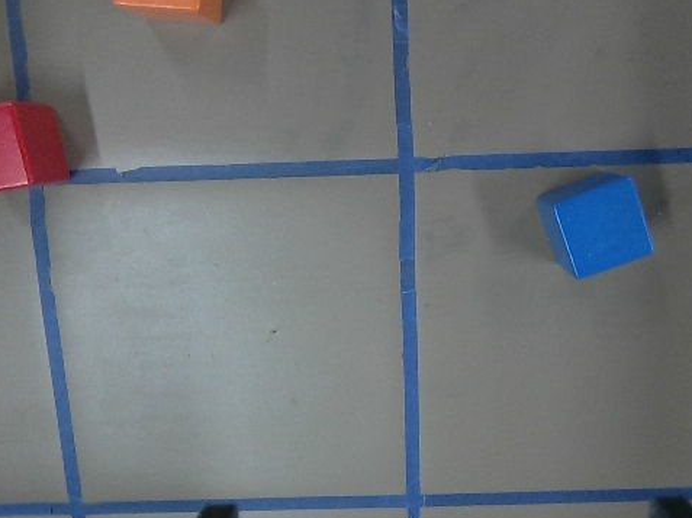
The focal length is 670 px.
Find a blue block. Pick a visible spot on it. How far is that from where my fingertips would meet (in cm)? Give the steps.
Where the fingertips would meet: at (439, 515), depth ≈ 16.0 cm
Blue block: at (595, 222), depth ≈ 39.7 cm
Ahead = object depth - fingertip depth = 39.7 - 16.0 = 23.7 cm
Right of the fingertips ≈ 10.9 cm
Down from the fingertips ≈ -8.7 cm
Straight-line distance = √(ahead² + right² + down²) = √(23.7² + 10.9² + (-8.7)²) = 27.5 cm
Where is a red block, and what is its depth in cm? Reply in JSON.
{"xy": [2, 145], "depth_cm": 39.2}
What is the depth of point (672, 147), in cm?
43.8
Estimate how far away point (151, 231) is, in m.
0.452
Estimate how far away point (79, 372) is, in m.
0.472
